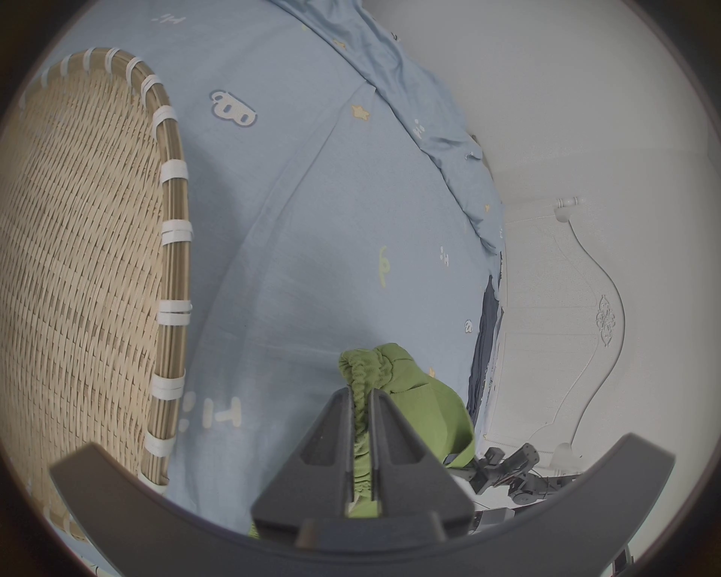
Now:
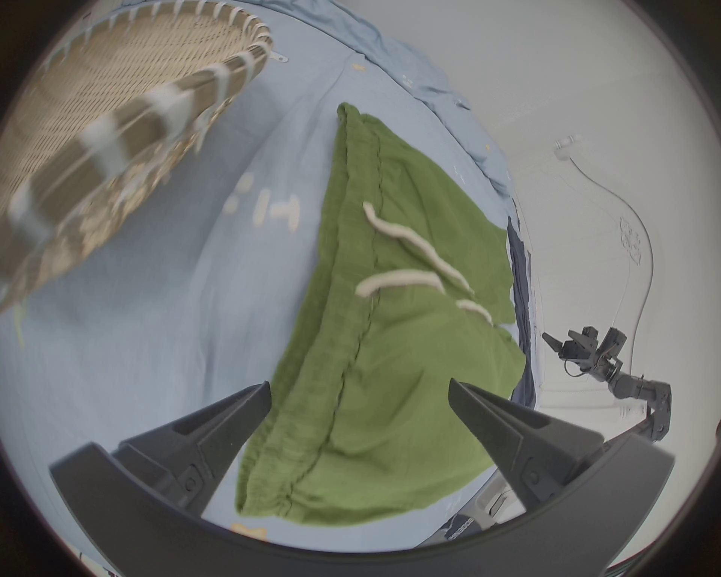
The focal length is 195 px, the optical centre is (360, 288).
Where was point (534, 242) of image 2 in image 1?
[510, 299]
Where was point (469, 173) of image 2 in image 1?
[459, 244]
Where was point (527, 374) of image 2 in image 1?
[468, 434]
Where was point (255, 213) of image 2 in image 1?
[203, 419]
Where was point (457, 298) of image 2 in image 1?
hidden
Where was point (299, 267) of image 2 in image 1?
[245, 448]
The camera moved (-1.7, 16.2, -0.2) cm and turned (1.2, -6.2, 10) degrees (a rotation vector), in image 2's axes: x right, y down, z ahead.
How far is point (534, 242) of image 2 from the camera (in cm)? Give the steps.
Same point in image 1: (510, 299)
Lens distortion: too large to triangulate
Estimated depth ≈ 77.8 cm
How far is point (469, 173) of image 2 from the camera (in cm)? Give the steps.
Same point in image 1: (459, 244)
Lens distortion: too large to triangulate
Estimated depth ≈ 43.9 cm
